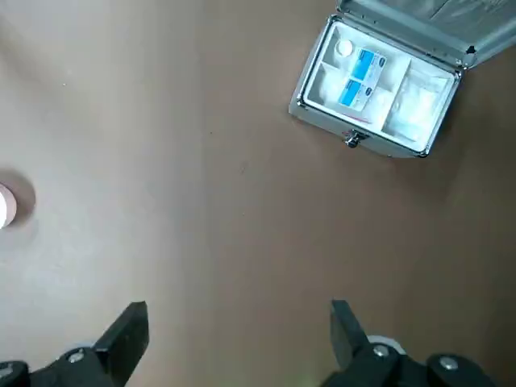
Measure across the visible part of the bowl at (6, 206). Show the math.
Actual span ≈ 7.2 cm
Edges: (8, 189), (8, 225)
Span in the image = 225 − 189 = 36 px
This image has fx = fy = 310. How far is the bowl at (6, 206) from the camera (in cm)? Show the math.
Distance = focal length × actual span ÷ span in the image = 310 × 7.2 ÷ 36 = 62.0 cm
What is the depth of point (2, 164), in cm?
62.0
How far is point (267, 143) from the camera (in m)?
0.643
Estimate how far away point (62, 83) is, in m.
0.611
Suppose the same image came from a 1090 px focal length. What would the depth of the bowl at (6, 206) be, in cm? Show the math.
Distance = focal length × actual span ÷ span in the image = 1090 × 7.2 ÷ 36 = 218.0 cm
